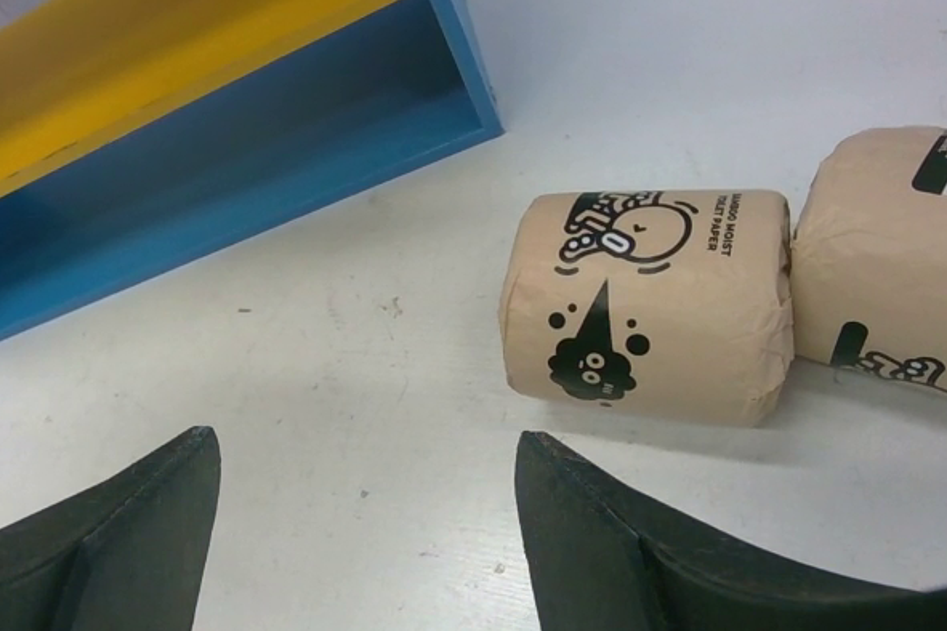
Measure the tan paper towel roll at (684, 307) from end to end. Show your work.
Actual span ≈ 11.8 cm
Edges: (500, 307), (789, 307)
Span in the image = 789 − 500 = 289 px
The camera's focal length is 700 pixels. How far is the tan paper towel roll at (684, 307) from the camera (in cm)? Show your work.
Distance = focal length × actual span ÷ span in the image = 700 × 11.8 ÷ 289 = 28.6 cm
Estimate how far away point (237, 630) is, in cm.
41.4
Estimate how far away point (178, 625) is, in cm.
12.0
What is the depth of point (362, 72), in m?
0.57
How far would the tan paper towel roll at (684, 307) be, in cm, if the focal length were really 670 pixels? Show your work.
Distance = focal length × actual span ÷ span in the image = 670 × 11.8 ÷ 289 = 27.4 cm
